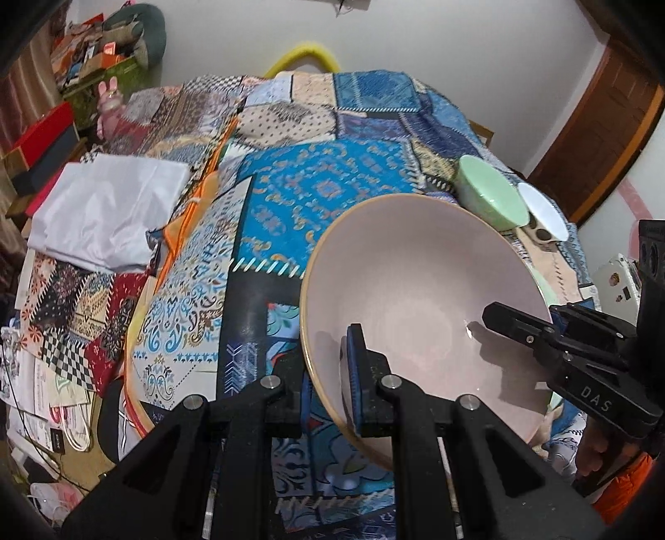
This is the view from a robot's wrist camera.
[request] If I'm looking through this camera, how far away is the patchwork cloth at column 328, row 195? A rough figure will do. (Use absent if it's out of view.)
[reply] The patchwork cloth at column 328, row 195 sits about 12 in away.
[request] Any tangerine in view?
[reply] No.
